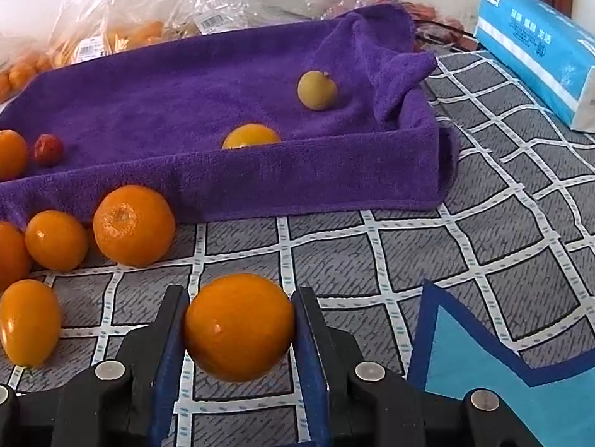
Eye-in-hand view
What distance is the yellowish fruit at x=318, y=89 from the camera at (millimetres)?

About 255 millimetres.

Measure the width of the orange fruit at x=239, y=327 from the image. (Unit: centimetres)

About 3.0 centimetres.

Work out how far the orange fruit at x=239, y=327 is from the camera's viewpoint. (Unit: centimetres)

About 9.5 centimetres.

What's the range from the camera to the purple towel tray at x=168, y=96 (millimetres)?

About 326 millimetres.

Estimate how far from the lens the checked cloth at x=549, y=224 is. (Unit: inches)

About 5.4 inches.

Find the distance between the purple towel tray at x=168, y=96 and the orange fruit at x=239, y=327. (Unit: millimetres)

About 269 millimetres.

